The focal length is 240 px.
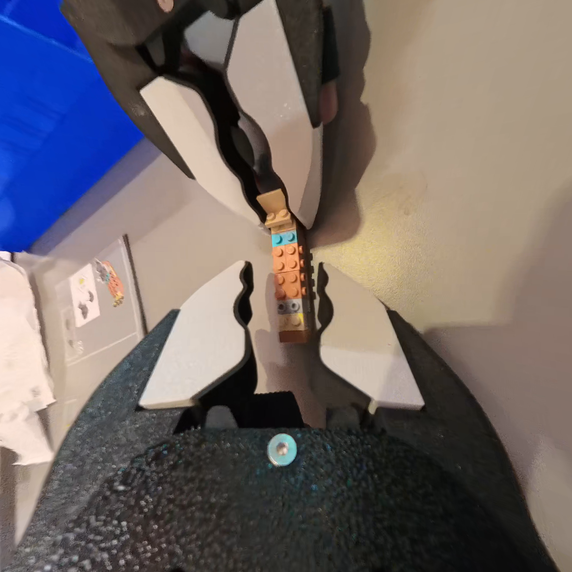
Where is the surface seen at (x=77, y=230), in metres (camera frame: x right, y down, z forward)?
(-0.226, -0.060, 0.261)

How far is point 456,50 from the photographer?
0.404 ft

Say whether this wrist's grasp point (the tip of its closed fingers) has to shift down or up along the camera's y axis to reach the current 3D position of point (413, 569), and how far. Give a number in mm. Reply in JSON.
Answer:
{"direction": "down", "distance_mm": 54}

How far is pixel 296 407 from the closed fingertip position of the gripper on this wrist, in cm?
8.6

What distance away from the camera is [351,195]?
0.464ft

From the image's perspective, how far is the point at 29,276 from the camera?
11.86 inches

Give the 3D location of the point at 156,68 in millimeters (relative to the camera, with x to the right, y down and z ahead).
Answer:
(-54, -91, 100)

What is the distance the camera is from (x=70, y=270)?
0.262 meters

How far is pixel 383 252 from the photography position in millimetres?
132

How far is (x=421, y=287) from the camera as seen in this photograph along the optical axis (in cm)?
12.4

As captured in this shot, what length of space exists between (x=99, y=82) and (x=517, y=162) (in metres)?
0.260

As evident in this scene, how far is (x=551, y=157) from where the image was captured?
10.6 cm

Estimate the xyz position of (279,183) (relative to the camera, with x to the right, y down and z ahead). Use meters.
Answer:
(-0.004, -0.069, 0.162)

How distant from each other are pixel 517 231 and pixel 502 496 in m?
0.111

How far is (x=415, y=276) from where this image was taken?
125 mm

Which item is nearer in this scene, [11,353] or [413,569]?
[413,569]

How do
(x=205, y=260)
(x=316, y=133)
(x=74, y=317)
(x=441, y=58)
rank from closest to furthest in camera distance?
(x=316, y=133), (x=441, y=58), (x=205, y=260), (x=74, y=317)

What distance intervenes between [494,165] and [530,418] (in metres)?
0.115

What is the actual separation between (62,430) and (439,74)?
42.5 centimetres

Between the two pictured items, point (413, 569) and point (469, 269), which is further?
point (469, 269)

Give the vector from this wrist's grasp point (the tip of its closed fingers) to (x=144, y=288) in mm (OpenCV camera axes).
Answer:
(-124, 14, 70)

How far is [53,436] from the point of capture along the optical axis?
0.256 metres

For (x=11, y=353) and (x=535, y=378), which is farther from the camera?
(x=11, y=353)

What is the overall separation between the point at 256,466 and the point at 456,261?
0.408ft

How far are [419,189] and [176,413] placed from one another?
0.144m

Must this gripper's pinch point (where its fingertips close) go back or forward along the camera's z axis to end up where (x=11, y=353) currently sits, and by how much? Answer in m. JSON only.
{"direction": "forward", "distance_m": 0.128}

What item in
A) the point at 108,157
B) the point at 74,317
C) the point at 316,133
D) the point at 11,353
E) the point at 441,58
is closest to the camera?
the point at 316,133
